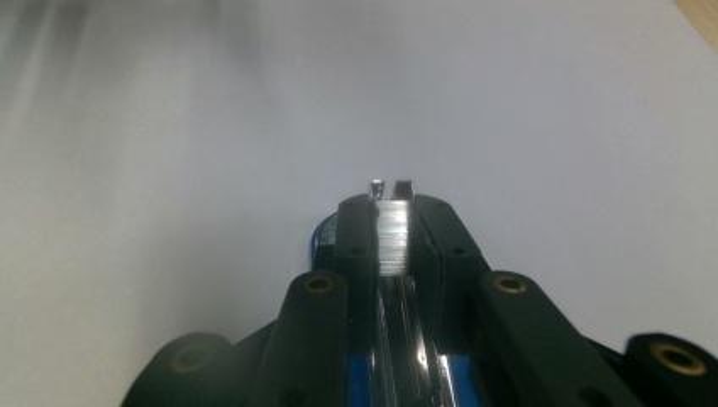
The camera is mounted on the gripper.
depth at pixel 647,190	176 mm
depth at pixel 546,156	184 mm
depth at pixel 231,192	167 mm
